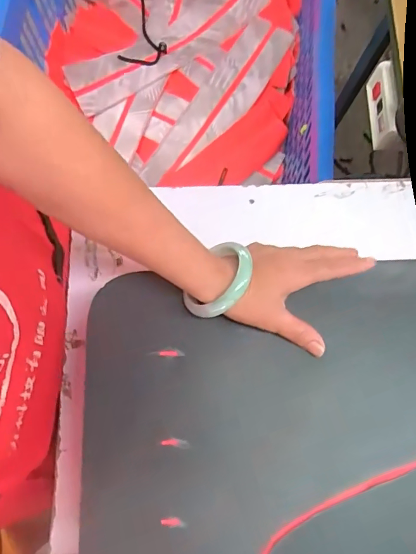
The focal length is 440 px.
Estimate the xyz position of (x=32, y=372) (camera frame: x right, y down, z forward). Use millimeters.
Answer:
(-142, 78, 358)

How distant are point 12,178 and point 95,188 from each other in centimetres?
5.2

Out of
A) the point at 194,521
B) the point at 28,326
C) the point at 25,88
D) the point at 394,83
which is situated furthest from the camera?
the point at 394,83

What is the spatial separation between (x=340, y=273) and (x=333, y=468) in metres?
0.171

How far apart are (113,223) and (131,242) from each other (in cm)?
2.3

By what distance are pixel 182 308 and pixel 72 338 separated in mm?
148

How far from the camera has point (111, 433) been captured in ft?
1.312

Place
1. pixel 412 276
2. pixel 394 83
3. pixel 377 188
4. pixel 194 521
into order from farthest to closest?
pixel 394 83 > pixel 377 188 > pixel 412 276 > pixel 194 521

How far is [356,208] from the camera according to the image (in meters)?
0.541

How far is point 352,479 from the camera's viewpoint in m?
0.379

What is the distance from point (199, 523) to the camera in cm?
38.0

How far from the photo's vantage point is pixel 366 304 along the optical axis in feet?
1.394

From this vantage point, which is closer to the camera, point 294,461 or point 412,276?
point 294,461

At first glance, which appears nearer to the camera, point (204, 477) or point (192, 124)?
point (204, 477)

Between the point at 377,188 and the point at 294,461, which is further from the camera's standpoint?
the point at 377,188

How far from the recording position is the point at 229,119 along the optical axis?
1069 mm

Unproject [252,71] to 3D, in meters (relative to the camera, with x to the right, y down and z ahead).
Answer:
(0.110, -0.511, 1.100)

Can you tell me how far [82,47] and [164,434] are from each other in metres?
1.104

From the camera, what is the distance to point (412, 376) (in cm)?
41.1

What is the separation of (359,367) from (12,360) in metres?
0.299

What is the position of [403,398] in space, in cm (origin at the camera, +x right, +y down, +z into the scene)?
(17.8, 11.1, 40.4)

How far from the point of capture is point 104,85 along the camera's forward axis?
3.548 feet

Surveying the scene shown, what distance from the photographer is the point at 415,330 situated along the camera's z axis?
1.388ft
